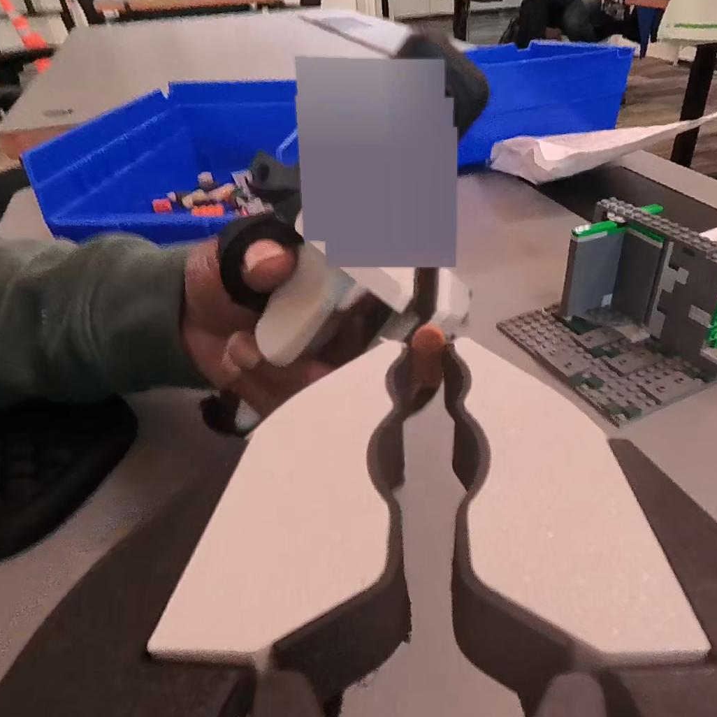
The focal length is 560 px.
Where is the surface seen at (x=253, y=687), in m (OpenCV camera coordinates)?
(-0.011, 0.036, 0.062)

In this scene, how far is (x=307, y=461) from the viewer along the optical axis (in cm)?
9.2

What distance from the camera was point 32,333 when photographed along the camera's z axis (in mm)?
328

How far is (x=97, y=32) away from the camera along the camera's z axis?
156.3 centimetres

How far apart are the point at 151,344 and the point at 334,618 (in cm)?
26.2

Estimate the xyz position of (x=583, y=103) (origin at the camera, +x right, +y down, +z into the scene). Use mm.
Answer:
(287, -316, 683)

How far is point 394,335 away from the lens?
0.19m

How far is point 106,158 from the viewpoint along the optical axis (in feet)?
1.95

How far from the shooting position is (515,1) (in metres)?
4.92

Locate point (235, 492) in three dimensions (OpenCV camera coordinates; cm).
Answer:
(-1.7, 2.0, 8.7)

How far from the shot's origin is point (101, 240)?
325mm

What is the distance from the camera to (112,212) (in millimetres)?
595

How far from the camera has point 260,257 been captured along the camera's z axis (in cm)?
19.3
